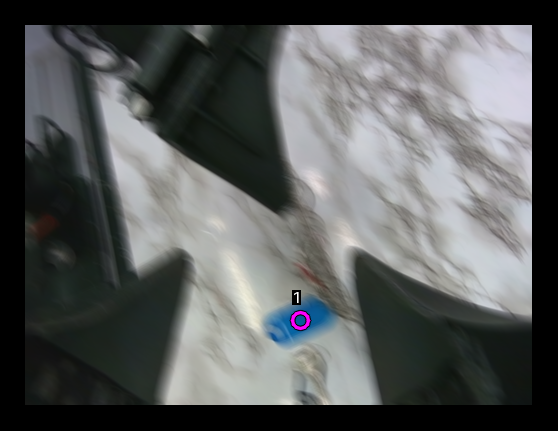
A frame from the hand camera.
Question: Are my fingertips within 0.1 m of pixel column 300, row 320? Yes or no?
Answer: no

